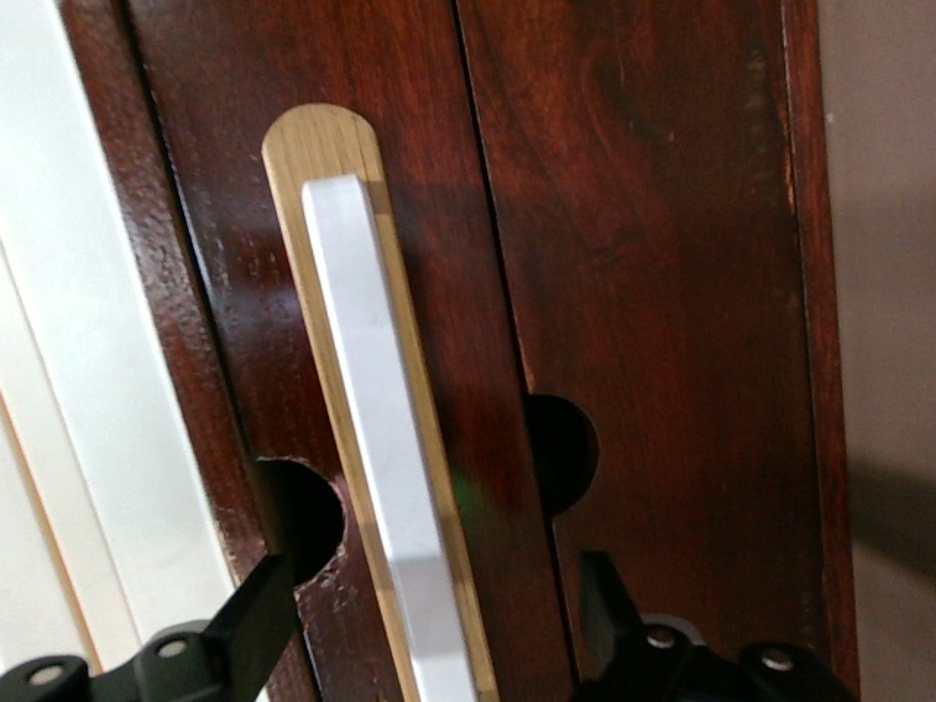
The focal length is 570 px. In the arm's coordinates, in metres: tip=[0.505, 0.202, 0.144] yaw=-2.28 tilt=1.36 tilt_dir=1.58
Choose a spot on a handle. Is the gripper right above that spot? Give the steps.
Handle: at (373, 439)
Spot straight below the gripper: (592, 495)
Error right in the image ≈ -0.006 m
Error up in the image ≈ 0.047 m
Image right, in the arm's axes = (cos(yaw), sin(yaw)) = (cos(-2.28), sin(-2.28)) = (-0.651, -0.759)
Image up, in the arm's axes = (-sin(yaw), cos(yaw)) = (0.759, -0.651)
Move = error right × image right + error up × image up = -0.006 × (-0.651, -0.759) + 0.047 × (0.759, -0.651) = (0.040, -0.026) m
New position = tip + move = (0.505, 0.202) + (0.040, -0.026) = (0.545, 0.176) m
Length of the move = √(0.040² + (-0.026)²) = 0.048 m
Lined up (within 0.02 m)? 0.048 ≥ 0.02, so no
